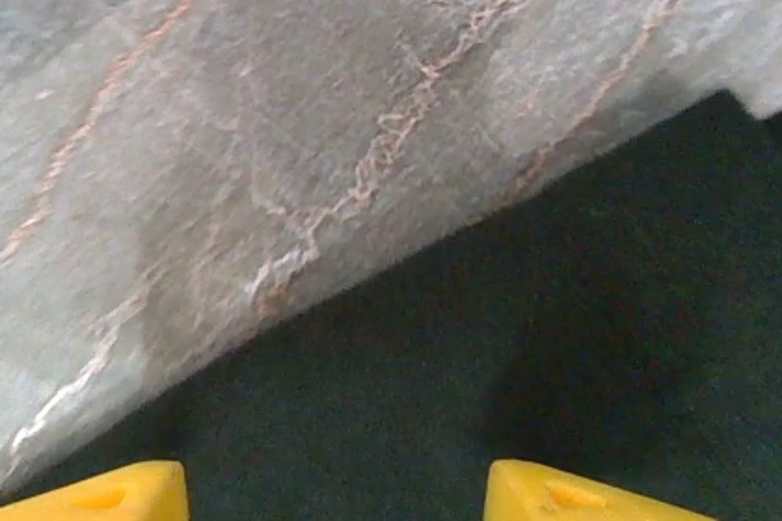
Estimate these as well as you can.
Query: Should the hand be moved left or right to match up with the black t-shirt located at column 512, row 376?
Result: Right
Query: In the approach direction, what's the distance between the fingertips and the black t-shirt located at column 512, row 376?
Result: About 0.7 cm
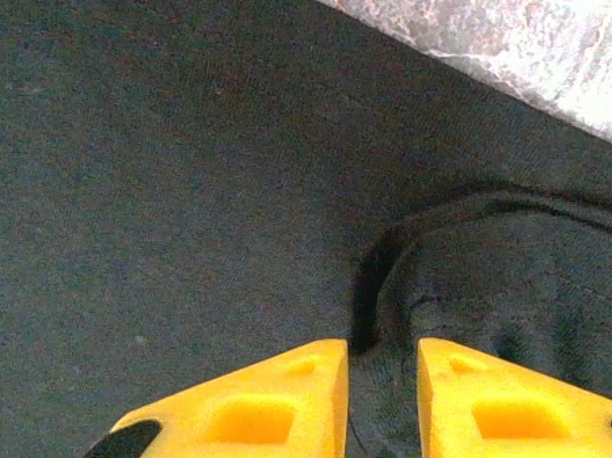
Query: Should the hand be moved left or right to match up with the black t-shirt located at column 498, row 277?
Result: Right
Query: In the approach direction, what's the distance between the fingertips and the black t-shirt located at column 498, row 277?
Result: About 2.5 cm
